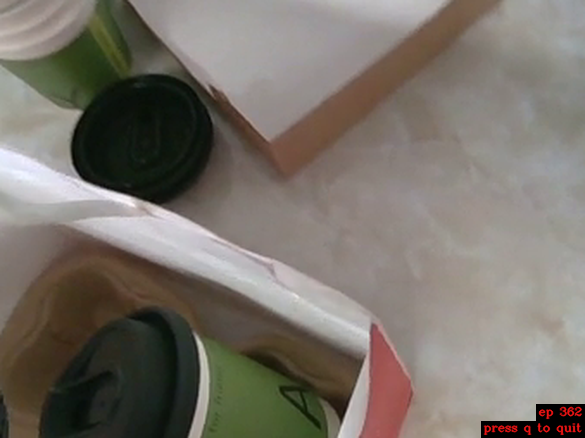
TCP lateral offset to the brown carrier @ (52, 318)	left 6.1 inches
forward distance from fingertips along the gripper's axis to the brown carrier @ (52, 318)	9.1 inches
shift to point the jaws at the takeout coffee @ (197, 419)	left 2.0 inches and down 5.4 inches
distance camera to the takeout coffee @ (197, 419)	10.3 inches
